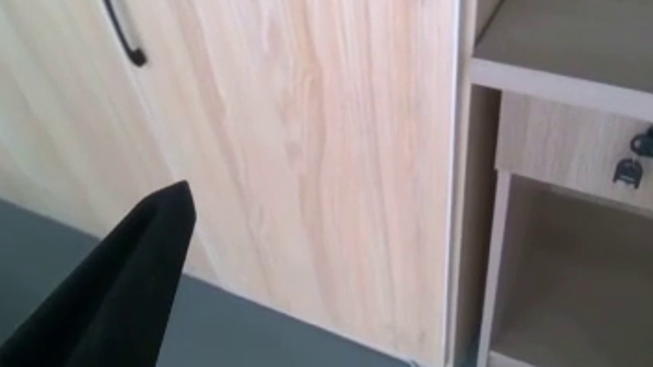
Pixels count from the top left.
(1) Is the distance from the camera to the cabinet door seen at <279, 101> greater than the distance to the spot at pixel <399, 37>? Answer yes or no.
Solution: yes
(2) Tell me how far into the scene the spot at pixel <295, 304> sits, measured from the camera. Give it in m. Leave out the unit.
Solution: 1.059
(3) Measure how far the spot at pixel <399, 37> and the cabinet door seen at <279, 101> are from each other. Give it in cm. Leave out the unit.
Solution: 18.7
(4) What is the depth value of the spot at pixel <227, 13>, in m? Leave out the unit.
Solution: 0.662
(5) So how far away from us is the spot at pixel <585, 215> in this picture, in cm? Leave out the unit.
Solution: 110.3
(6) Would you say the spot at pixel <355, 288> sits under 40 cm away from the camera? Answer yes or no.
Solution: no
